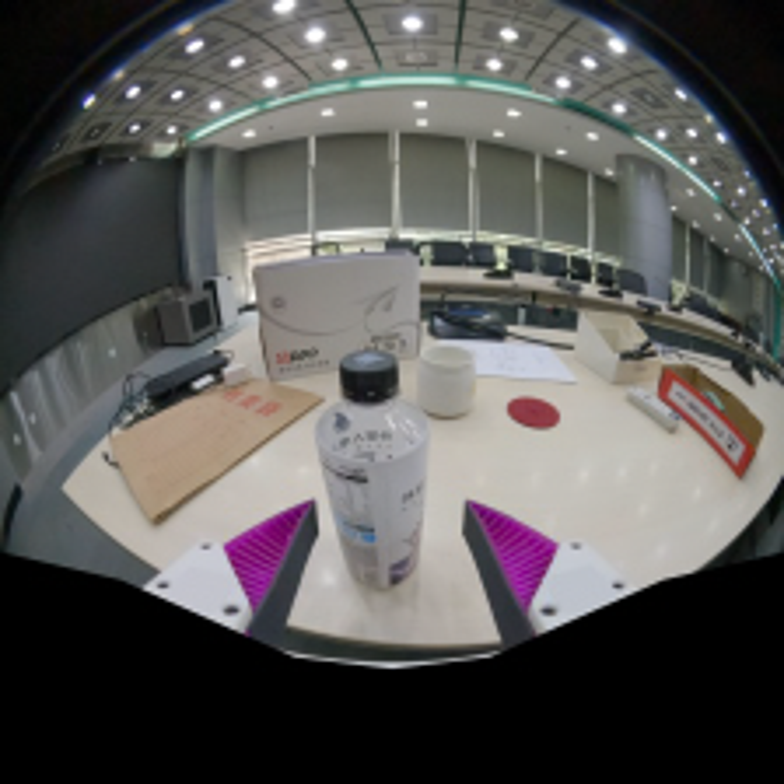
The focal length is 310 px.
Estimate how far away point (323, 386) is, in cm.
54.3
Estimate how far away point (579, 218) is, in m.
4.603
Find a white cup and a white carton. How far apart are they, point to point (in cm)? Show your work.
White cup: at (446, 372), depth ≈ 41.6 cm
White carton: at (316, 313), depth ≈ 53.4 cm
Offset in the image plane ≈ 24.2 cm
Depth offset = 53.4 - 41.6 = 11.8 cm
Straight-line distance = √(offset in the image plane² + depth offset²) = √(24.2² + 11.8²) = 26.9 cm
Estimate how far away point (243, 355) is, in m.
0.703
